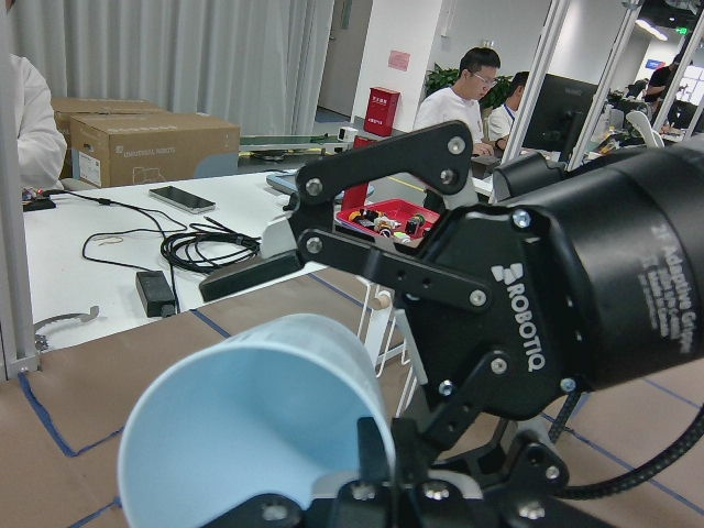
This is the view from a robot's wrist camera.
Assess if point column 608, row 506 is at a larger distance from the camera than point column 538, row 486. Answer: yes
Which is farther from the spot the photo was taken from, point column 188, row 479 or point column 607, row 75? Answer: point column 607, row 75
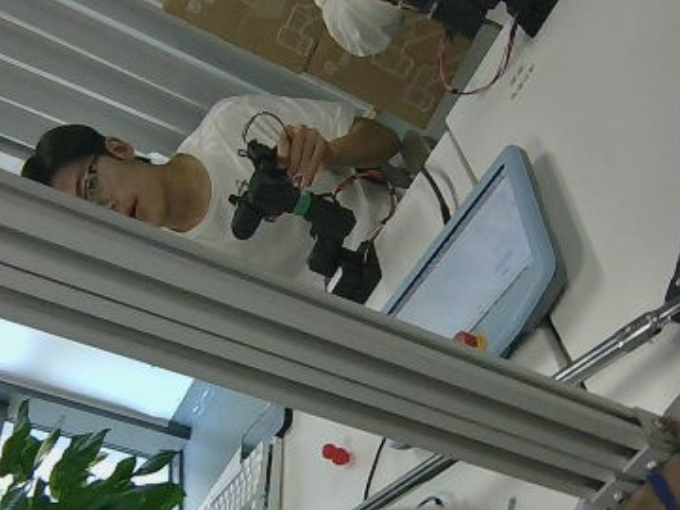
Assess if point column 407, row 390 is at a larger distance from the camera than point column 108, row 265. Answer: yes
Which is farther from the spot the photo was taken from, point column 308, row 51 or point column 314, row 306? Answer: point column 308, row 51
